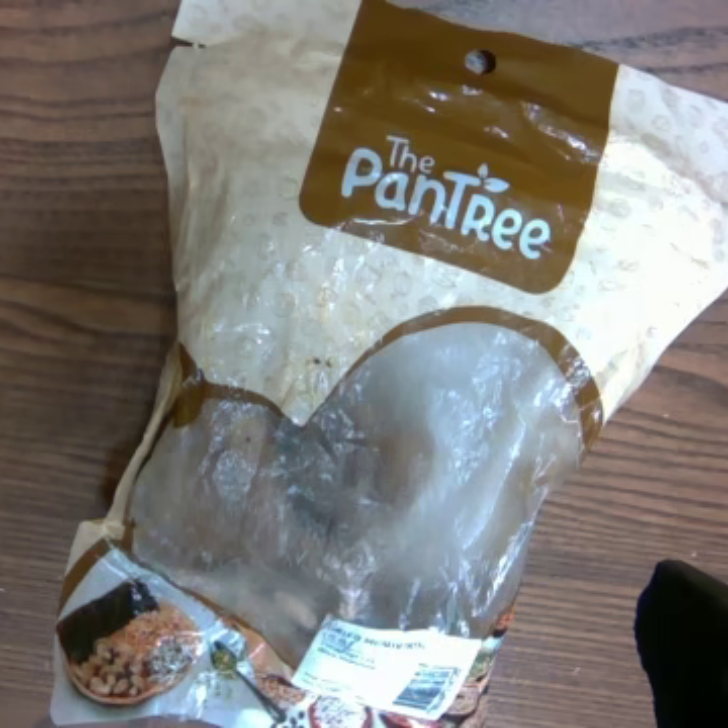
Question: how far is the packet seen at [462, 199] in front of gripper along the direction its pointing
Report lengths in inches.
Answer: 3.6

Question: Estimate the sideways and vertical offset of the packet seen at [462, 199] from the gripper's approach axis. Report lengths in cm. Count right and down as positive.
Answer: [4.2, -3.8]

